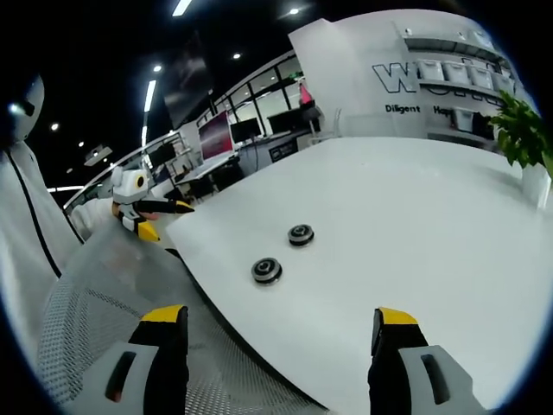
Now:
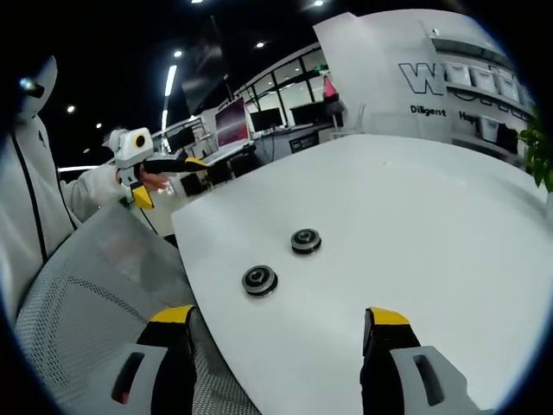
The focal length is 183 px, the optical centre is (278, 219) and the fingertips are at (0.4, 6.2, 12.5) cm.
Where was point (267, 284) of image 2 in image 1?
[273, 273]
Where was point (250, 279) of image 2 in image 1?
[258, 269]
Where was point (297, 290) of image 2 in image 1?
[300, 279]
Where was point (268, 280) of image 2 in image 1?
[274, 269]
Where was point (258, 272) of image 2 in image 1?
[265, 263]
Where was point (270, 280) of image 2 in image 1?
[276, 269]
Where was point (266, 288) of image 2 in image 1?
[273, 276]
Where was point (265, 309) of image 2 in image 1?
[274, 295]
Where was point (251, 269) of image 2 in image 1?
[259, 261]
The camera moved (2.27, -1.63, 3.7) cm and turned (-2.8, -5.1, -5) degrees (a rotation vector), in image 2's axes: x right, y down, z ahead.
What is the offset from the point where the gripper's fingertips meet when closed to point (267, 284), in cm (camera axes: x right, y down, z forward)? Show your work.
Match in image 1: (273, 273)
Lens distortion: too large to triangulate
Estimated depth ≈ 20.2 cm
Right of the camera ≈ -1.3 cm
Down from the camera ≈ 7.5 cm
Offset = (right, down, depth) - fingertips = (-1.3, 7.5, 20.2) - (0.4, 6.2, 12.5) = (-1.7, 1.3, 7.7) cm
Between the fingers? no
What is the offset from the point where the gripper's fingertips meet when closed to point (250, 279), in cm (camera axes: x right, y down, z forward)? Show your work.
Match in image 1: (258, 269)
Lens distortion: small
Corrected for the turn = (258, 269) rotated by (2.8, 5.1, 5) degrees = (271, 258)
Shift in x = 271 - 250 = 21 px
Pixels from centre = 271 - 278 = -7 px
Depth = (focal length × move right - pixels from centre × move ahead) / shift = (183 × 2.27 - (-7) × 3.7) / 21 = (415.41 - (-25.9)) / 21 = 441.31 / 21 = 21.0 cm
Right of the camera ≈ -3.4 cm
Down from the camera ≈ 7.2 cm
Offset = (right, down, depth) - fingertips = (-3.4, 7.2, 21.0) - (0.4, 6.2, 12.5) = (-3.8, 1.0, 8.5) cm
Between the fingers? no
